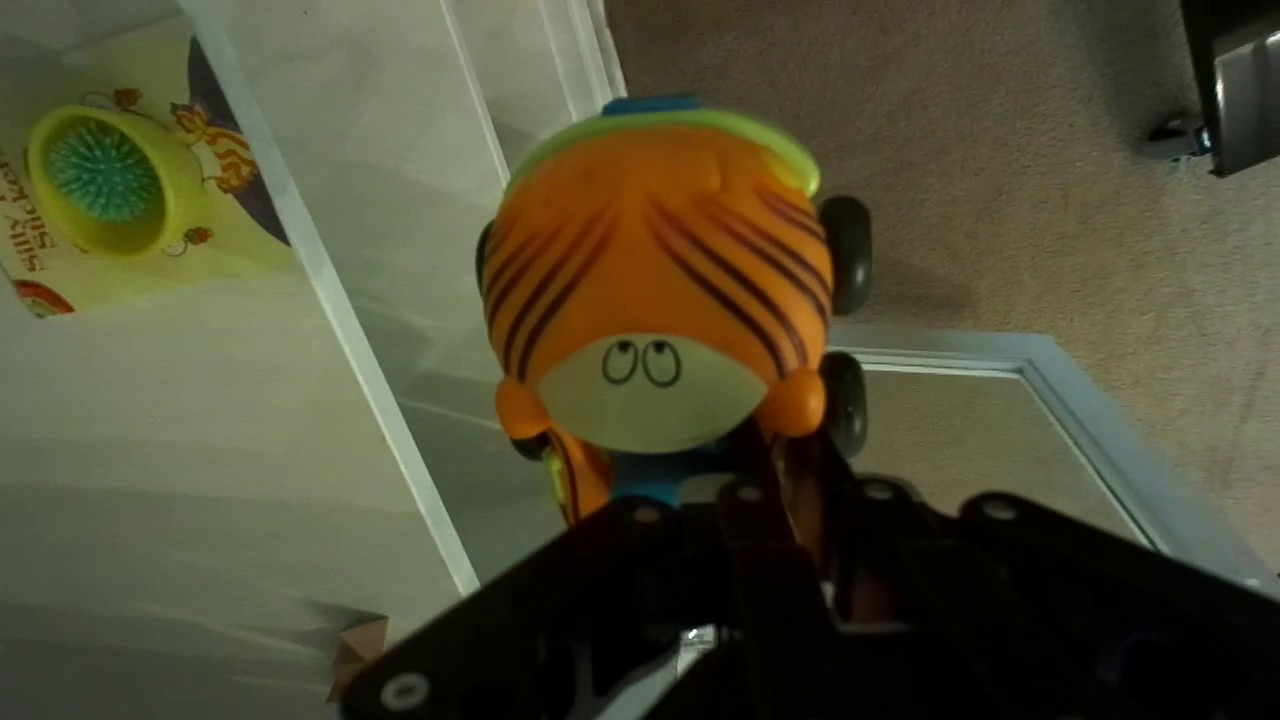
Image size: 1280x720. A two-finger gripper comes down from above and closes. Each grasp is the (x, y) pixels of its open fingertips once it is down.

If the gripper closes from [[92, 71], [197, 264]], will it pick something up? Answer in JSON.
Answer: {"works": true}

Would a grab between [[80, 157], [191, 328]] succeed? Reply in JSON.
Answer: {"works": false, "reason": "finger_hits_object"}

